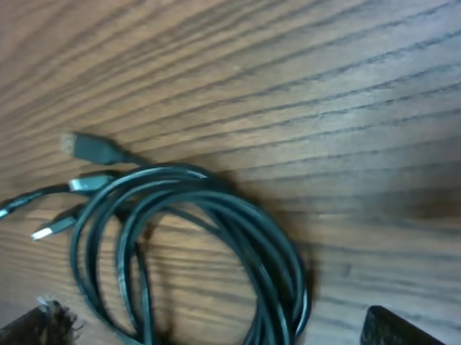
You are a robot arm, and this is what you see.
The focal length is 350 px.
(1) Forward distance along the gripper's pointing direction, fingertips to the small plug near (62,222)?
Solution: 109 mm.
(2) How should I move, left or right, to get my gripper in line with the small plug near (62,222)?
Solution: I'm going with left.
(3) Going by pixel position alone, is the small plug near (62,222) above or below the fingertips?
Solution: The small plug near (62,222) appears above the fingertips in the frame.
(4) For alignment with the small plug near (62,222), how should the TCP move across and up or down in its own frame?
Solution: Move the gripper 93 mm left and 31 mm down.
